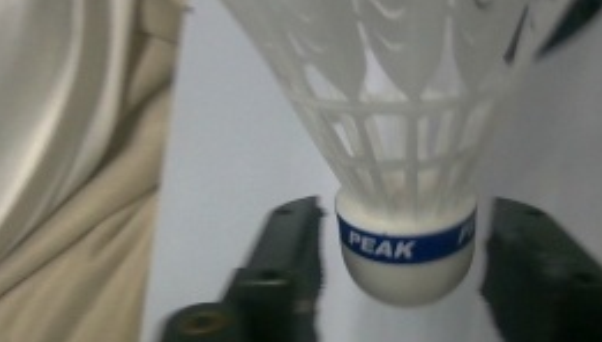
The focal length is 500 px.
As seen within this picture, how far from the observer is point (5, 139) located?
0.217m

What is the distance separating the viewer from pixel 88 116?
0.747ft

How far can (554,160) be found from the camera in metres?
0.169

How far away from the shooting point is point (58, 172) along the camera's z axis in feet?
0.745

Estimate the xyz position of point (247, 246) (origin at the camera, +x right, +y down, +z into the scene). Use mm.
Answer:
(-18, 27, 179)

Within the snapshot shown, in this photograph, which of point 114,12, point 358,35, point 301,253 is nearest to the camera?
point 358,35

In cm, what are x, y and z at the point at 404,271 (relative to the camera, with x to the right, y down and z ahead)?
(1.9, 1.8, 8.7)

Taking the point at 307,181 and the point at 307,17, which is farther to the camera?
the point at 307,181

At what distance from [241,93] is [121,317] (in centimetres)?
12.6

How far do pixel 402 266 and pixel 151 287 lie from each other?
12.1cm

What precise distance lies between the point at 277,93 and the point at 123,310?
131mm

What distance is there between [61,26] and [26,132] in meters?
0.045

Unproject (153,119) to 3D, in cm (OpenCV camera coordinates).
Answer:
(-6.7, -2.3, 24.2)

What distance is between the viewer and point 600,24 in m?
0.170

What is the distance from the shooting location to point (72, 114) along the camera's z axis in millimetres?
222

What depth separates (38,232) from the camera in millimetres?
237

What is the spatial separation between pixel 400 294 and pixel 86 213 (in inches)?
7.46

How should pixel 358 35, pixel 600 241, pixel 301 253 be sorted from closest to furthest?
pixel 358 35
pixel 301 253
pixel 600 241

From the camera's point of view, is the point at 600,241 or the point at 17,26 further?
the point at 17,26

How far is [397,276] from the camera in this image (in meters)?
0.087

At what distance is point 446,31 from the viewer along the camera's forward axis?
55 millimetres

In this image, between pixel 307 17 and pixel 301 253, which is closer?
pixel 307 17

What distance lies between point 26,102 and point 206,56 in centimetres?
8.5
